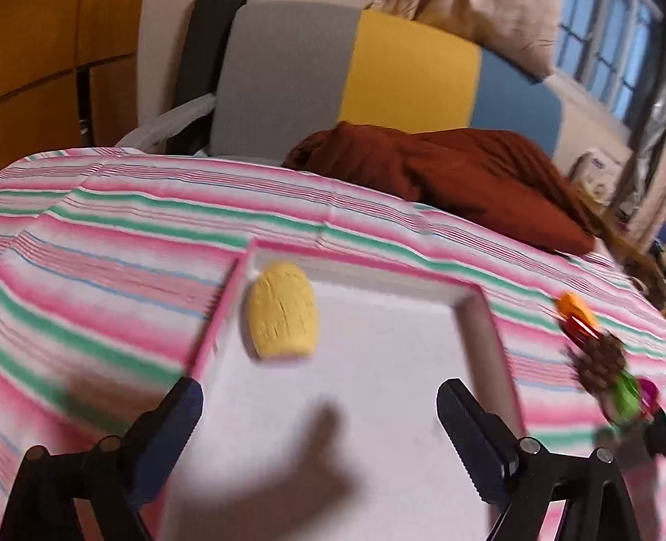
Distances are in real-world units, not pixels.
the point at (268, 394) to the point at (248, 453) dist: 3.7 centimeters
the point at (458, 187) to the point at (241, 300) dist: 33.1 centimeters
the point at (372, 385) to the point at (231, 472) dist: 9.7 centimeters
the point at (231, 472) camera range: 11.9 centimeters
the point at (248, 453) distance from viewpoint: 12.9 centimeters
the point at (340, 309) depth (from camera): 21.5 centimeters
closest to lens, the point at (268, 394) or the point at (458, 187): the point at (268, 394)
